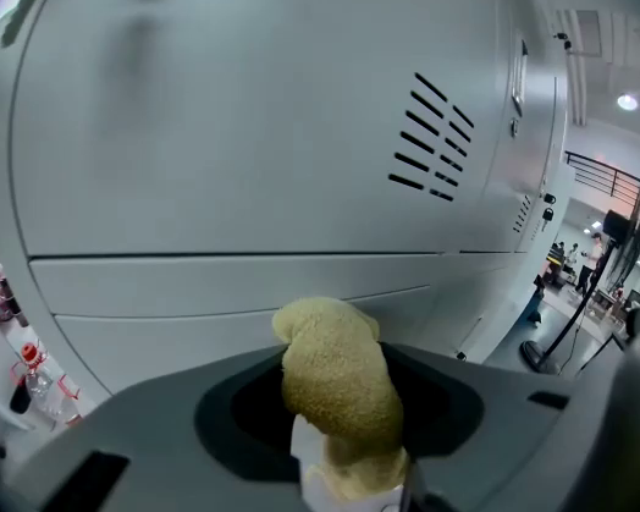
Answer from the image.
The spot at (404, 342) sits 18.8cm from the camera.
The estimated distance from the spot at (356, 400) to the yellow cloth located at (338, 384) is 0.9cm.
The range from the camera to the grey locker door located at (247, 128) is 5.5cm.
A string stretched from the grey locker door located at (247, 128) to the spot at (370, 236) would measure 7.5cm.
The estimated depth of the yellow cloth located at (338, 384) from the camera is 5.7cm.
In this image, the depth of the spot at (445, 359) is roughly 5.7cm.
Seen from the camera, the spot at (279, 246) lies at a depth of 8.0cm.
